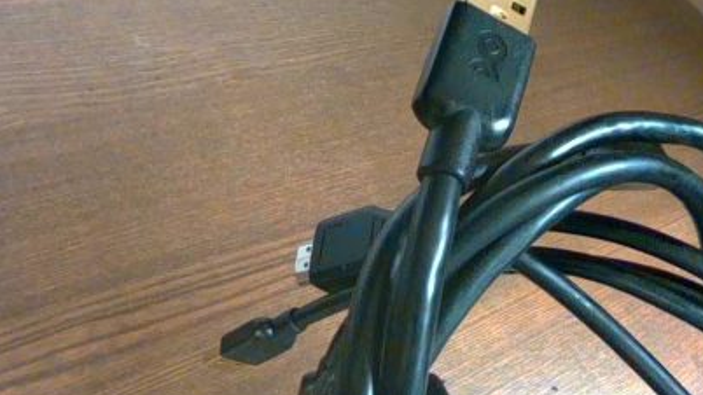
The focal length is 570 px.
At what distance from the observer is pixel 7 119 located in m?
0.372

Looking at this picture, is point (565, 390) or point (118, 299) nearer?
point (118, 299)

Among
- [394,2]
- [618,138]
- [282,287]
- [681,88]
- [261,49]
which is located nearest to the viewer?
[618,138]

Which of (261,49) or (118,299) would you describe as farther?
(261,49)

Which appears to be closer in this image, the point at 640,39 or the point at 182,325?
the point at 182,325

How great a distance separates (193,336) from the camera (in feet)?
1.086

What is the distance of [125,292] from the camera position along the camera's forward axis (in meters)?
0.334

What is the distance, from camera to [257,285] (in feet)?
1.174

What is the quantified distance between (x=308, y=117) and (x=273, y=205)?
8.6cm

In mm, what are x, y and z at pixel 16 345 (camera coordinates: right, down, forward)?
(-173, 77, 304)

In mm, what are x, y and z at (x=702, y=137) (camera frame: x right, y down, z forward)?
(72, -12, 111)

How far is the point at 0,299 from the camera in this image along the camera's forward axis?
314 mm

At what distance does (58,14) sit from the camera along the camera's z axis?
0.428 metres

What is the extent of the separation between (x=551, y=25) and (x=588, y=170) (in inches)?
22.83

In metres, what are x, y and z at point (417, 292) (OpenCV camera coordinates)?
(0.009, 0.014, 0.081)

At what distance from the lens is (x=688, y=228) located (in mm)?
487

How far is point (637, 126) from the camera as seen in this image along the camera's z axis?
10.6 centimetres

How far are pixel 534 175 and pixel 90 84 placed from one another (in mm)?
381

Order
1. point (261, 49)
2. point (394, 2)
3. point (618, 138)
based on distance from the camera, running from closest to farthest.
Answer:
1. point (618, 138)
2. point (261, 49)
3. point (394, 2)

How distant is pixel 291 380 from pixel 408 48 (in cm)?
32.0

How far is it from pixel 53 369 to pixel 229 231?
0.123m

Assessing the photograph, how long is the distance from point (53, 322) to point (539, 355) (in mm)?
303

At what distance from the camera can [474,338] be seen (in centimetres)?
38.0
